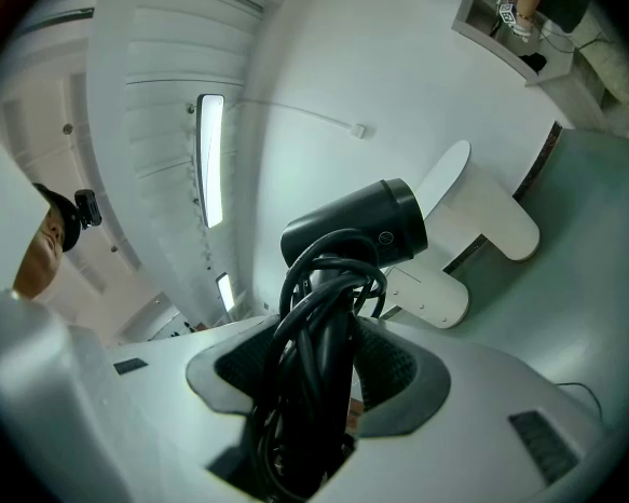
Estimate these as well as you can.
Prompt: Which is closer to where the photo was taken from, the point at (447, 171) or the point at (248, 173)?
Response: point at (447, 171)

Prompt: How far does the point at (443, 152) lie from the point of view of this shot, in cm? Leave out the unit.
Response: 81.4

Prompt: Compared to the point at (294, 293), how much farther from the lens is the point at (442, 283), in cm? Leave out the unit.
Response: 82.2

Prompt: From the camera, how far is the point at (235, 205), in cm? Leave out the unit.
Response: 217.7

Prompt: What's the depth of the point at (228, 249) in this frame, in cm? Leave out the unit.
Response: 263.8

